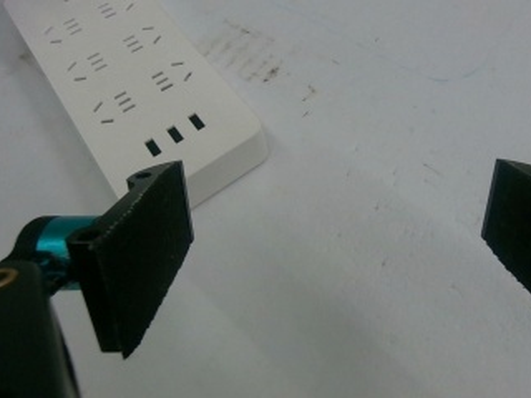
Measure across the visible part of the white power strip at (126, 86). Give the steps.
Physical span ≈ 8.3 cm
Opposite edges: (73, 119), (191, 48)
Span in pixels = √((191 − 73)² + (119 − 48)²) = 138 px
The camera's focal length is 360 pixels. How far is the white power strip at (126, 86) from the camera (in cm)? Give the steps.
Depth = focal length × physical span / span in pixels = 360 × 8.3 / 138 = 21.7 cm
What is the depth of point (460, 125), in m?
0.235
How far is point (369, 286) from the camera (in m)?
0.191
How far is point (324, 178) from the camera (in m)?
0.220
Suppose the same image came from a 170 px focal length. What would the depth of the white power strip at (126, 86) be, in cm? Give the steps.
Depth = focal length × physical span / span in pixels = 170 × 8.3 / 138 = 10.2 cm
